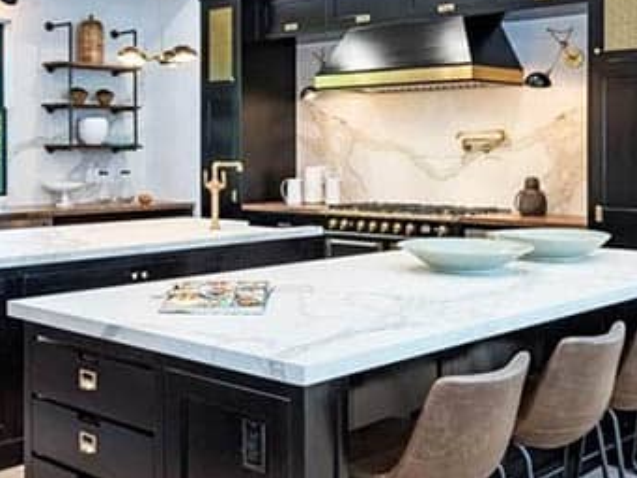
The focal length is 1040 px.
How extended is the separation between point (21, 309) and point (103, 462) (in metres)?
0.52

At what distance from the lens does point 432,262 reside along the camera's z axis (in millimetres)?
3486

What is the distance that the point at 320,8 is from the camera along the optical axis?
24.6ft

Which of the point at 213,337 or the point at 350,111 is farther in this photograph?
the point at 350,111

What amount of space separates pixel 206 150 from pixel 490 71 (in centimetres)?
241

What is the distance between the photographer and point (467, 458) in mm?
2335

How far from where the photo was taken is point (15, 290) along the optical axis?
423 cm

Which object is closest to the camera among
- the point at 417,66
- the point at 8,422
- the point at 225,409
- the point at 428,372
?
the point at 225,409

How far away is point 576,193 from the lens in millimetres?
6771

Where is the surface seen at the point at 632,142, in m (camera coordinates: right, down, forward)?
(1.67, -0.51, 5.69)

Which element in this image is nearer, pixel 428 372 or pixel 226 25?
pixel 428 372

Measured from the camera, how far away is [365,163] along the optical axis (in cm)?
800

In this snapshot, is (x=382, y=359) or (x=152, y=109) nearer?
(x=382, y=359)

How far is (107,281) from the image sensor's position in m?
4.60

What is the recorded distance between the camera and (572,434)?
280cm

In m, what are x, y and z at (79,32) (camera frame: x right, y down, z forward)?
(-1.82, -1.57, 7.91)

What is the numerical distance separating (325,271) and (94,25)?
497 cm

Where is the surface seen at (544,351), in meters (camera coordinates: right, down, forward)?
(0.76, 0.38, 3.52)

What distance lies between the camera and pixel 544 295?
3.03 m

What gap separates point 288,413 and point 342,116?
20.2 ft

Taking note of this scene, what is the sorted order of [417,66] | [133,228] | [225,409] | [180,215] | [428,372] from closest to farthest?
[225,409] < [428,372] < [133,228] < [417,66] < [180,215]

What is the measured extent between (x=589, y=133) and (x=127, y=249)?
8.95ft

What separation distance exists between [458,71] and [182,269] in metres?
2.54
